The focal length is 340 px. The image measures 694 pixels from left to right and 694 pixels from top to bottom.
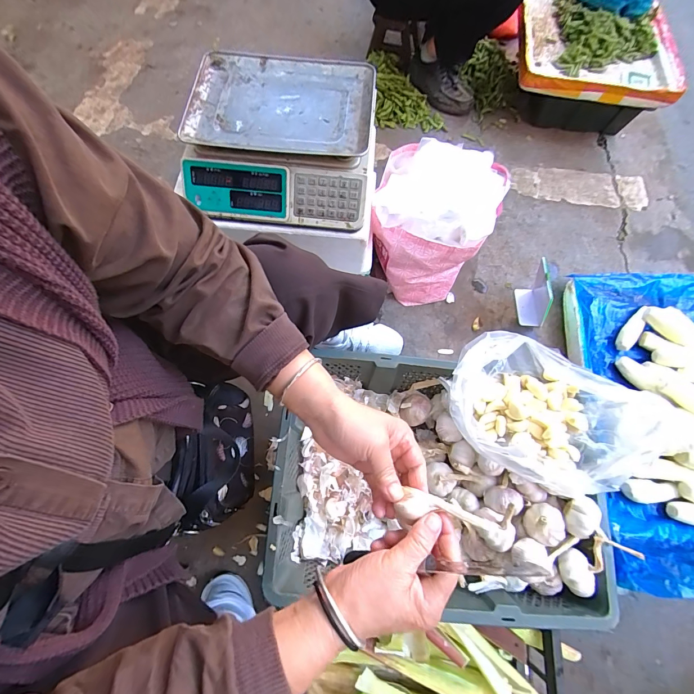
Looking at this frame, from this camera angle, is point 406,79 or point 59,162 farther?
point 406,79

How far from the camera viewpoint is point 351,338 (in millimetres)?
754

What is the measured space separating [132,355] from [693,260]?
1.445m

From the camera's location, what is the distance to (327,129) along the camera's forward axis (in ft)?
2.019

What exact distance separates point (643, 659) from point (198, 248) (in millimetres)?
1041

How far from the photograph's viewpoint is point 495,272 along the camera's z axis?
957 mm

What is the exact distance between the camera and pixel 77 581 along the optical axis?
27.2cm

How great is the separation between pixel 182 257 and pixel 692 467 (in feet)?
3.293

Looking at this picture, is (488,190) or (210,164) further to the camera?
(488,190)

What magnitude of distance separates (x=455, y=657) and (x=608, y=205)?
1.269m

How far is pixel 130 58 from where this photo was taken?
1207 millimetres

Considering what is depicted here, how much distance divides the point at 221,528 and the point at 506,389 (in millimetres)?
617

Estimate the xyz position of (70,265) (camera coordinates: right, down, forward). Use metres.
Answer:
(-0.169, -0.050, 0.208)

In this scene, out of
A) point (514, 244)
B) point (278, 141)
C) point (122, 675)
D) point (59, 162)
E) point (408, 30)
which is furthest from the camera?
point (408, 30)

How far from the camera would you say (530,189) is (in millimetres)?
1085

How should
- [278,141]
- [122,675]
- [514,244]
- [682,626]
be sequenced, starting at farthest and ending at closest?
[514,244], [682,626], [278,141], [122,675]

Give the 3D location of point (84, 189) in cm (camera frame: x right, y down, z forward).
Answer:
(-15.8, -9.5, 20.4)

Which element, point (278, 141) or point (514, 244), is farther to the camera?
point (514, 244)

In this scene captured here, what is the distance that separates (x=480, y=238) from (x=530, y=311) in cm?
31.0

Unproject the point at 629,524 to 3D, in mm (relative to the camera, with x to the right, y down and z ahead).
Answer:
(563, 355, 676)

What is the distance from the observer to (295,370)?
1.067ft

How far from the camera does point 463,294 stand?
92.0 centimetres

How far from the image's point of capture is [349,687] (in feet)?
1.762
